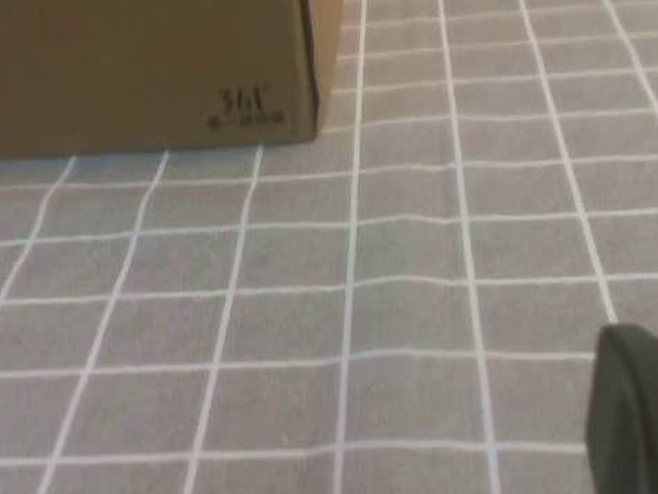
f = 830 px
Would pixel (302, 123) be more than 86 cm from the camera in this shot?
No.

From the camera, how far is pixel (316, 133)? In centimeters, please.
41.0 cm.

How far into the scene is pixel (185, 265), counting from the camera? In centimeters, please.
34.9 cm.

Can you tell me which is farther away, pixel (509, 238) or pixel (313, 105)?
Pixel (313, 105).

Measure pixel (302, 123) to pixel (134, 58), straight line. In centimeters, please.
8.4 cm.

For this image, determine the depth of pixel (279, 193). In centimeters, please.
38.0 cm.

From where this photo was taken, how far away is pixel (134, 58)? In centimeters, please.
38.0 cm.

